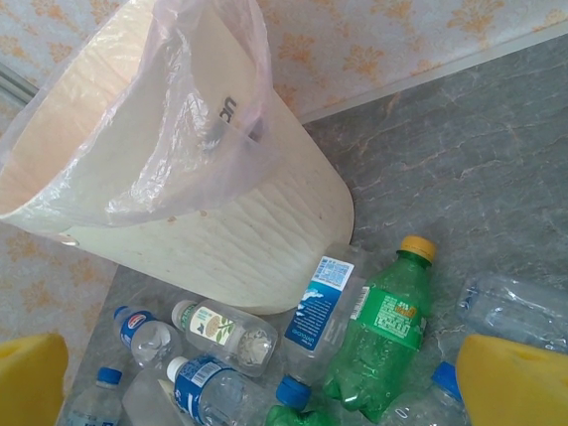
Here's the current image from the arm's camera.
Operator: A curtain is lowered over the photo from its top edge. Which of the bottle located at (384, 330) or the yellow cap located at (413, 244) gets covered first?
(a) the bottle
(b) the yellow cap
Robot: b
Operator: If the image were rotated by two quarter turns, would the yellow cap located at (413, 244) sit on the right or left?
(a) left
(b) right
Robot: a
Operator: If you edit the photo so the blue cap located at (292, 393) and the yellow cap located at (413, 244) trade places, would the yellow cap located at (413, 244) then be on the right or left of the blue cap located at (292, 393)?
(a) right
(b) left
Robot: b
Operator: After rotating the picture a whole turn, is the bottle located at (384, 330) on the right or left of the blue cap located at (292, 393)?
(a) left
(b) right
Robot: b
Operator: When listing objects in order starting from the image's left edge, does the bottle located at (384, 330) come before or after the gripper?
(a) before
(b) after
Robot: b
